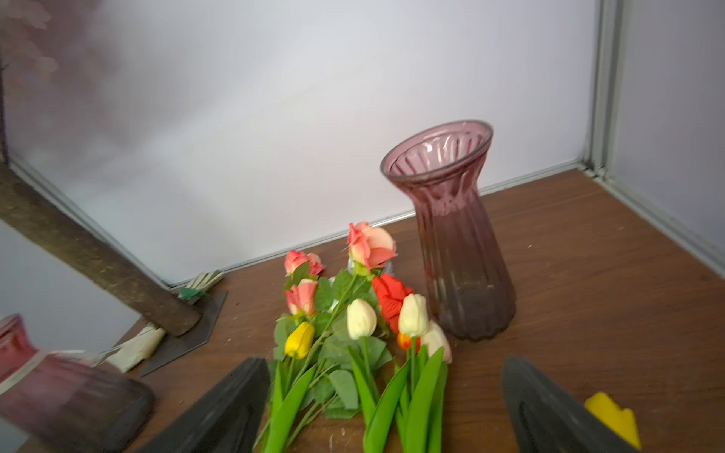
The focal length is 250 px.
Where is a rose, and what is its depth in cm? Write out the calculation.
Pixel: (371, 242)
Endpoints: (349, 247), (394, 243)
Size in the image = √((394 - 349)² + (247 - 243)²) = 45 px
Real size ≈ 6.8 cm
Distance from the camera = focal length × real size / size in the image = 250 × 6.8 / 45 = 37.8 cm
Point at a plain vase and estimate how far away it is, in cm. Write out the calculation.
Pixel: (487, 305)
Endpoints: (433, 127), (462, 338)
Size in the image = √((462 - 433)² + (338 - 127)²) = 213 px
Real size ≈ 22.0 cm
Distance from the camera = focal length × real size / size in the image = 250 × 22.0 / 213 = 25.8 cm
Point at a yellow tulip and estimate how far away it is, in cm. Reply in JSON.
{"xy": [298, 343], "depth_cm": 37.2}
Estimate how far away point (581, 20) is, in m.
0.391
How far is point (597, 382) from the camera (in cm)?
23.7
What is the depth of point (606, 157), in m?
0.459
